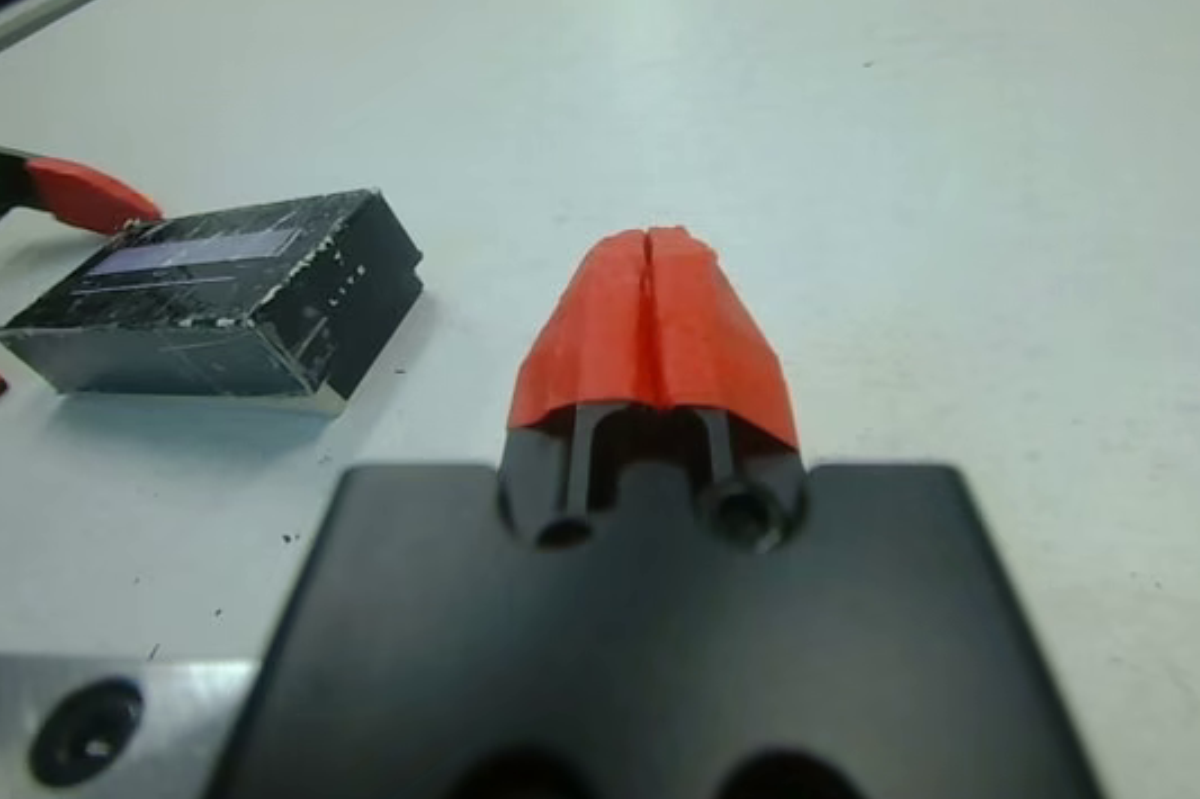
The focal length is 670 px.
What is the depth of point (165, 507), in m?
0.16
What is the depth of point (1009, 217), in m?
0.16
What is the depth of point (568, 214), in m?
0.21
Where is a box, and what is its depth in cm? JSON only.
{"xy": [217, 325], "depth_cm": 15.3}
